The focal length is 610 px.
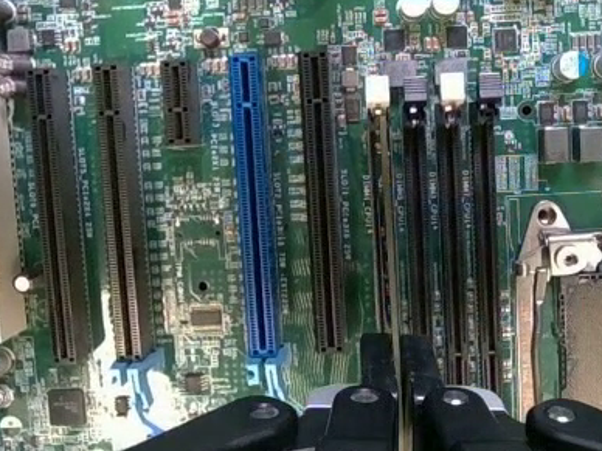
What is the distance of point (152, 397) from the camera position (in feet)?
0.635

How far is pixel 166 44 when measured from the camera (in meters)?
0.189

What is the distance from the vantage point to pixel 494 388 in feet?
0.620

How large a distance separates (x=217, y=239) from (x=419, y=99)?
3.04 inches

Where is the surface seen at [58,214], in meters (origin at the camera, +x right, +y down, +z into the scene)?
(-0.074, -0.004, 0.191)

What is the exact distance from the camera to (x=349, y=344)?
0.196m

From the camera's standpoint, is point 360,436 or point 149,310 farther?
point 149,310

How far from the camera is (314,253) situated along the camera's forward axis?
0.185m

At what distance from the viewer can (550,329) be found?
18.8 cm

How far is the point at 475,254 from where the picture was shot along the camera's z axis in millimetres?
186

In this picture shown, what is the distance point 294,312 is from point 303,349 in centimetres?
1.2

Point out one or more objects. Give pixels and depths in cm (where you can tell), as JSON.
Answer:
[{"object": "ram", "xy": [385, 222]}, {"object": "motherboard", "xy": [208, 268], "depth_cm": 19.8}]

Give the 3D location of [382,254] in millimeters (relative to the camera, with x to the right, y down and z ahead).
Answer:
(25, 9, 188)

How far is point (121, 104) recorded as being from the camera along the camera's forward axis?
0.607 ft

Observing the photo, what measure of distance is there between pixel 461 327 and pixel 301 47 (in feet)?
0.327

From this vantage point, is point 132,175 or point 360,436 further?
point 132,175

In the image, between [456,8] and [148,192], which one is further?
[148,192]

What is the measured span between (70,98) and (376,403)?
139 millimetres
